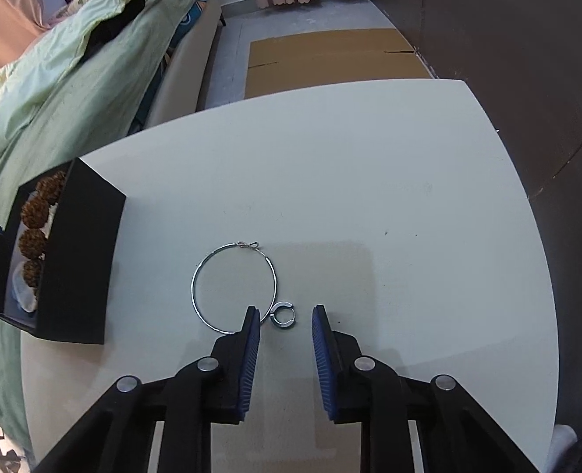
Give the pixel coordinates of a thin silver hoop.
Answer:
(192, 285)

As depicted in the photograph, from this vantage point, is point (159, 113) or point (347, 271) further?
point (159, 113)

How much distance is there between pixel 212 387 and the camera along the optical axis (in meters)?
0.07

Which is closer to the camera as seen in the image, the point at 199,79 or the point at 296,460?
the point at 296,460

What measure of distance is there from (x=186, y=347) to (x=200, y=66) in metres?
0.96

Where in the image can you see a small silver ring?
[283, 316]

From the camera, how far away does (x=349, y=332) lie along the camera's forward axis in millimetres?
126

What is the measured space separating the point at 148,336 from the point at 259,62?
1102mm

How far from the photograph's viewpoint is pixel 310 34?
0.96 m

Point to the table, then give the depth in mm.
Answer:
[371,162], 156 mm

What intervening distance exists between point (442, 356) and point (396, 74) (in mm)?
978

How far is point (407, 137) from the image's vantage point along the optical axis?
0.518ft

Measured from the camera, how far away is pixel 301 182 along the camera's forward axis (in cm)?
16.0

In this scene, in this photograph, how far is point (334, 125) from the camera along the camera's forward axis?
171mm

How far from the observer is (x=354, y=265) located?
137 millimetres

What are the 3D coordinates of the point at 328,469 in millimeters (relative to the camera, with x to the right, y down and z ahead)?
(20, 120, 99)

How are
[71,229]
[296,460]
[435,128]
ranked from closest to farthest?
1. [296,460]
2. [71,229]
3. [435,128]

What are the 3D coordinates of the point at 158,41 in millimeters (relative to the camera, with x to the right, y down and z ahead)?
(-331, -501, 489)

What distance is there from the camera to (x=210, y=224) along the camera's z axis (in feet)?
0.53

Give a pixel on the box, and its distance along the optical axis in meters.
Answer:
[77,263], 0.132 meters

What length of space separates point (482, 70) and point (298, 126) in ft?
2.28
